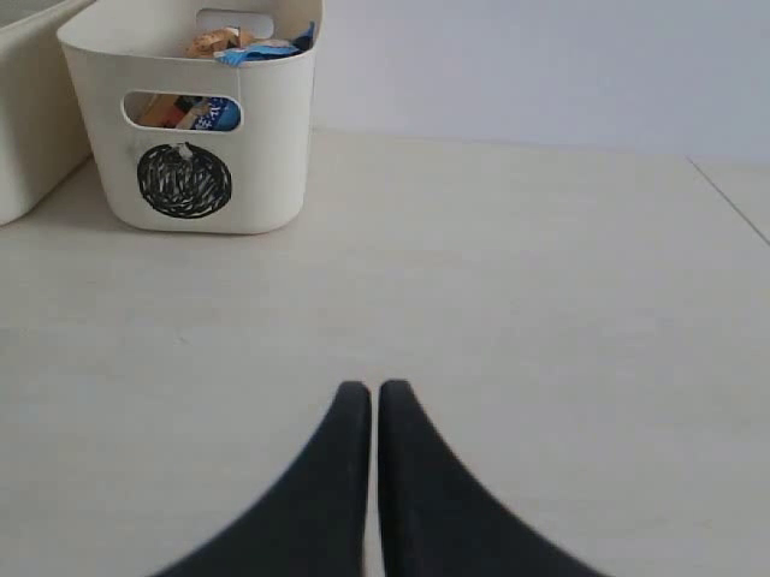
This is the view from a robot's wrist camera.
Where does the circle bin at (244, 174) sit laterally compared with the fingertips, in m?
It comes to 0.098 m left.
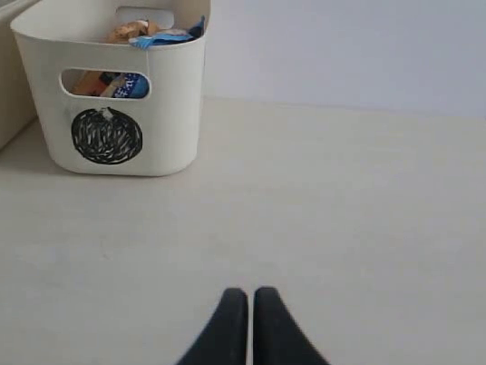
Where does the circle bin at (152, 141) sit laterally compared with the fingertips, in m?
It comes to 0.100 m left.
